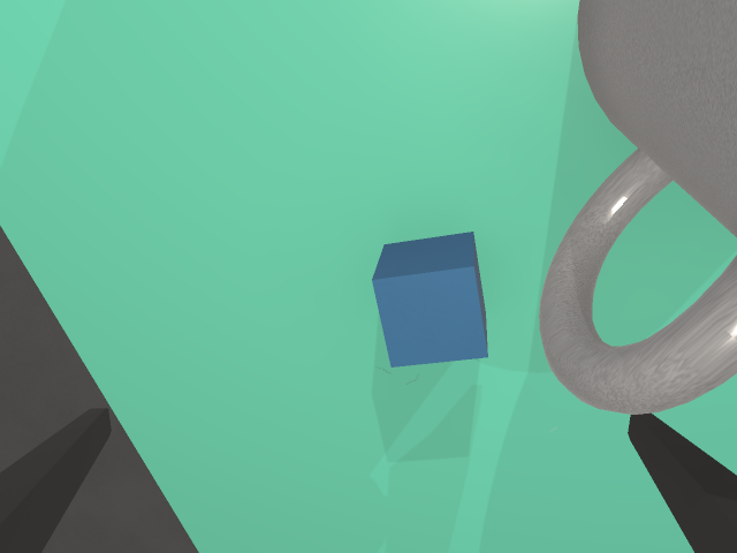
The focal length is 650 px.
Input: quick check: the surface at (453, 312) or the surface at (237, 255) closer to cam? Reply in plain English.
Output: The closer one is the surface at (453, 312).
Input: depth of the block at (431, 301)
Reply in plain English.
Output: That's 0.155 meters.
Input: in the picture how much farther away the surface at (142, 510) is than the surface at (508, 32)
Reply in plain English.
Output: Depth difference is 0.082 meters.
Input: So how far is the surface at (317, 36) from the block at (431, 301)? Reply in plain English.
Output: My estimate is 0.070 meters.
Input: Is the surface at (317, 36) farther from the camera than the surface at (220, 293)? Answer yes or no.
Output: No.
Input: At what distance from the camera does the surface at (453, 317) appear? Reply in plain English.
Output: Its depth is about 0.156 meters.
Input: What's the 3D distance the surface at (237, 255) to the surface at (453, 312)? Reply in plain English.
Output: Just about 0.067 meters.
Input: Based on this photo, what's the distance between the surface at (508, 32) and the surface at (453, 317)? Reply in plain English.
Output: That's roughly 0.068 meters.
